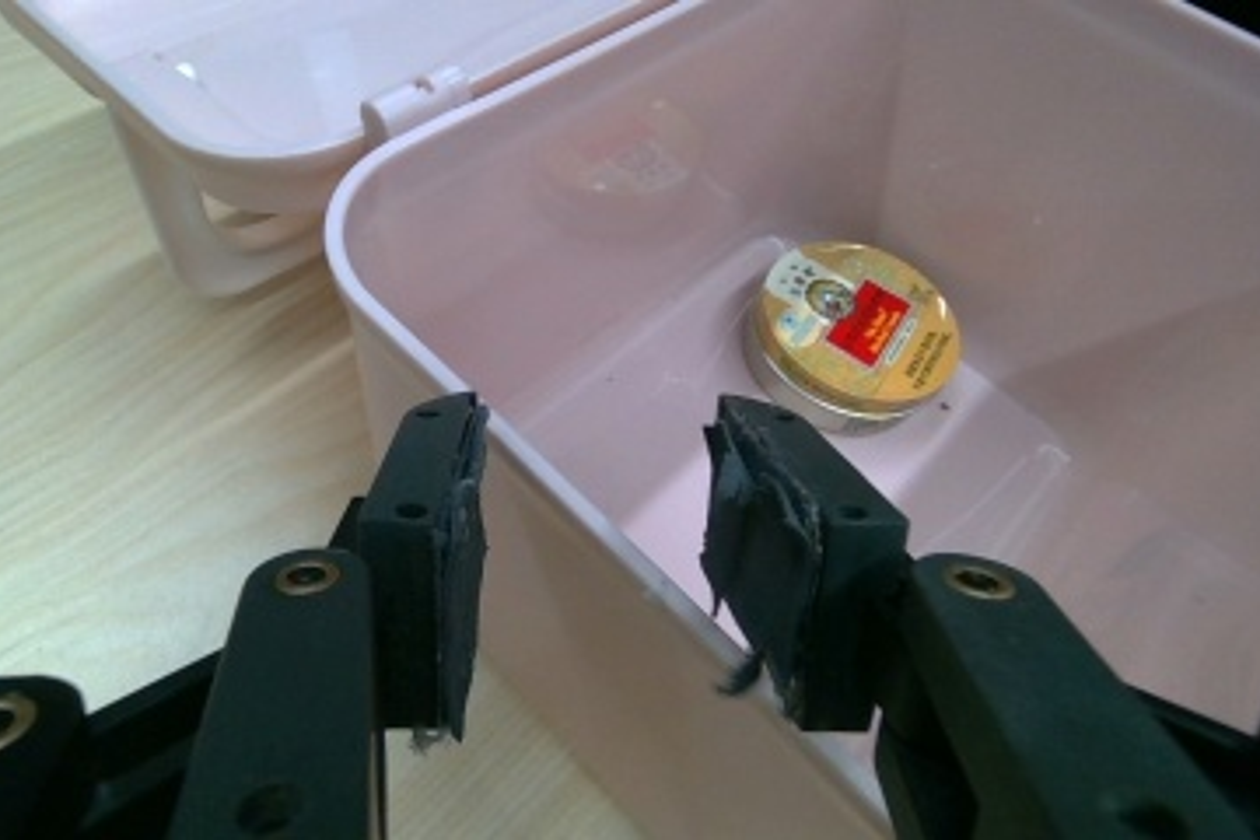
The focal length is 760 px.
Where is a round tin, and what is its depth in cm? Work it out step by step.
Location: (852, 327)
Opposite edges: (764, 285), (937, 391)
Span in the image = √((937 - 764)² + (391 - 285)²) = 203 px
True span ≈ 6.6 cm
Depth = focal length · true span / span in the image = 760 · 6.6 / 203 = 24.7 cm
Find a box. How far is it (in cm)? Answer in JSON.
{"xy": [1027, 141], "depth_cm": 22.7}
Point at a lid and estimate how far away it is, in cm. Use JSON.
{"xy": [250, 75], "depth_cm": 19.6}
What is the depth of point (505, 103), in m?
0.147
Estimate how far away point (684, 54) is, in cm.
18.3
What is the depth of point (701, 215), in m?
0.257
